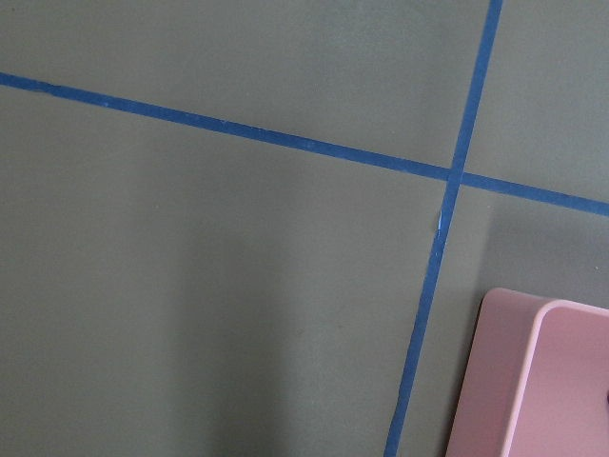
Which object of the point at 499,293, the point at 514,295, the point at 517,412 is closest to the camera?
the point at 517,412

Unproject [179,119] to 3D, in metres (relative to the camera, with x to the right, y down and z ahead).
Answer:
(-0.103, -0.088, 0.359)

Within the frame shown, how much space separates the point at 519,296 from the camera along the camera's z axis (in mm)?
301

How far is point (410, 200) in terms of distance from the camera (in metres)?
0.35

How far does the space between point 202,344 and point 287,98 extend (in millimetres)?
213

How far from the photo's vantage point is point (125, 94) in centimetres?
36.0

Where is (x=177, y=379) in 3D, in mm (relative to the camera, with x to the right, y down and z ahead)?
(-106, 126, 365)

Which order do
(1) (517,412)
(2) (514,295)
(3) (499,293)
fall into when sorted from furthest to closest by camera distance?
(3) (499,293), (2) (514,295), (1) (517,412)

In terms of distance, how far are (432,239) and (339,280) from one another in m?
0.08

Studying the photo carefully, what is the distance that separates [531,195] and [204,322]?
28.4 centimetres

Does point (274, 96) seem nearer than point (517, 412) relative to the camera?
No

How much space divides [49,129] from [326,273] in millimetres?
258

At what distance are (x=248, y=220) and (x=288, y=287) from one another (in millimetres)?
64

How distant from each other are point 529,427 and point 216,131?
34.9 centimetres

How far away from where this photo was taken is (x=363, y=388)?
362 mm

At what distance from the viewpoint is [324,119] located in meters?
0.35

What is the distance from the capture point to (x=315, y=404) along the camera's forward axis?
36.4 cm

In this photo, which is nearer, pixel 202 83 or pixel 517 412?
pixel 517 412

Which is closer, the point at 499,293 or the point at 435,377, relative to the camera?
the point at 499,293

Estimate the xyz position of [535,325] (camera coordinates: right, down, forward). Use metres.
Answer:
(0.132, 0.056, 0.253)

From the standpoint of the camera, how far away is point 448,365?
1.178ft

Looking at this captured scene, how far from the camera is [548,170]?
351 millimetres

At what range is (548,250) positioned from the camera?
1.158 feet
